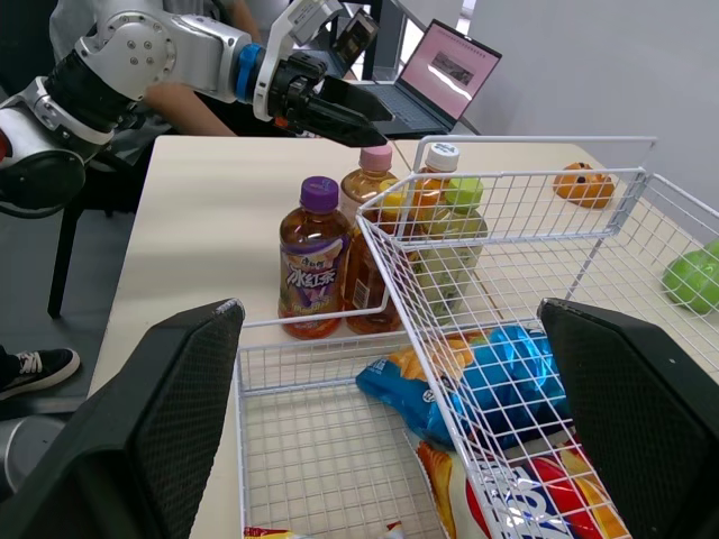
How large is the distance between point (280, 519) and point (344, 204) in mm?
251

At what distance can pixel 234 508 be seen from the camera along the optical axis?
0.960 feet

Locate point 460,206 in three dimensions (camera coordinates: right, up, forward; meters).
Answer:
(0.079, 0.053, 0.356)

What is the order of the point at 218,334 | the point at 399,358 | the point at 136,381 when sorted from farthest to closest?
the point at 399,358
the point at 218,334
the point at 136,381

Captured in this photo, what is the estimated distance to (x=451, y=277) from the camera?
1.248 ft

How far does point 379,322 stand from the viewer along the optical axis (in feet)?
1.263

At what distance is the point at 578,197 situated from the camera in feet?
2.171

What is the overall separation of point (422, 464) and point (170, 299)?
28.1 centimetres

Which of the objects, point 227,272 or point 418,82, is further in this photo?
point 418,82

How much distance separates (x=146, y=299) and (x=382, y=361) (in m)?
0.237

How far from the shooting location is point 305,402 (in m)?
0.357

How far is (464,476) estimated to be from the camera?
9.81 inches

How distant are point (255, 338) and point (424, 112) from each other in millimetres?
917

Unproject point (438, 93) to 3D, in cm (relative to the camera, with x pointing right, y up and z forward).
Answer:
(20.1, 46.6, 115.1)

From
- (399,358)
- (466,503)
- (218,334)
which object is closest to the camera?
(218,334)

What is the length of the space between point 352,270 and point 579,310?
29.7cm

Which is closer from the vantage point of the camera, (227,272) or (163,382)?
(163,382)

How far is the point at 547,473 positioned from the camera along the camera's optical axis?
244 millimetres

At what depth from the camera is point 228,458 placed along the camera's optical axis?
1.037 feet

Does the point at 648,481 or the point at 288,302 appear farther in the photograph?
the point at 288,302

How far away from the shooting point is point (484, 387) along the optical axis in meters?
0.272

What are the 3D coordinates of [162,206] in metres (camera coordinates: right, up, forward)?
(-0.243, 0.079, 0.533)

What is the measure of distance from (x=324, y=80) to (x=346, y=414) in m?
0.293
